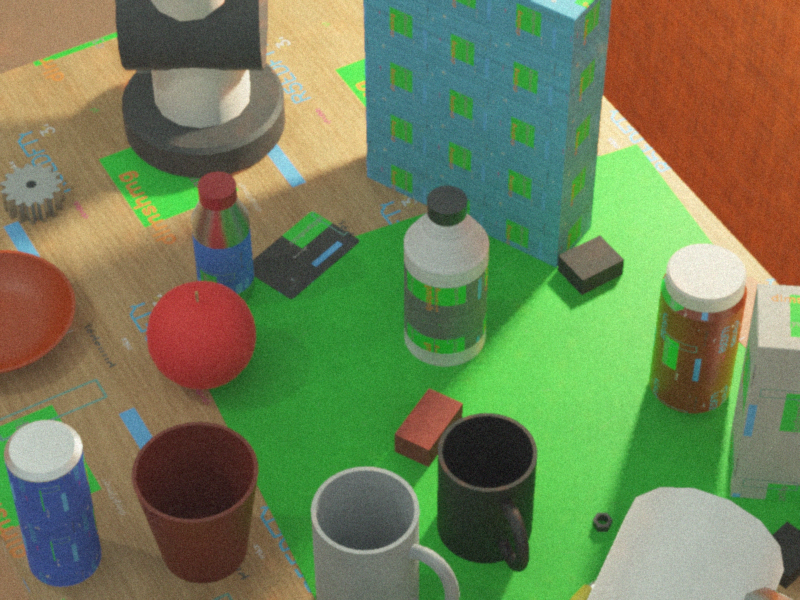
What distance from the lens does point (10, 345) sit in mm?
1688

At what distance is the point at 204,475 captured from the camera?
155.2cm

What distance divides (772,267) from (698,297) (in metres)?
0.668

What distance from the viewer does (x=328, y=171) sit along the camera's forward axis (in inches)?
71.79

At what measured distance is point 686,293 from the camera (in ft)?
5.081

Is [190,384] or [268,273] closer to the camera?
[190,384]

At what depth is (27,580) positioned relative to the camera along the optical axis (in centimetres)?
154.4

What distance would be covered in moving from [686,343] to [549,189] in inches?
7.34

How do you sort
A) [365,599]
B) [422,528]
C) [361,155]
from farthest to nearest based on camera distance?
[361,155] → [422,528] → [365,599]

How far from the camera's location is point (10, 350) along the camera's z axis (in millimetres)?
1685

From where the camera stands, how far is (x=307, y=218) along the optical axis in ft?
5.853

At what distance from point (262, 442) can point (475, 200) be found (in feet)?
0.925

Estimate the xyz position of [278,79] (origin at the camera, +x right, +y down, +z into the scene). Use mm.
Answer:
(-106, -191, 1853)

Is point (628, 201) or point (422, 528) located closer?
point (422, 528)

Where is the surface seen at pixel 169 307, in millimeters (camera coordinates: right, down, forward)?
(-175, 6, 1621)

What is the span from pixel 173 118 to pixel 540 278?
34.4 centimetres

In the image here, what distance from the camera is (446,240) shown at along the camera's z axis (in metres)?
1.590
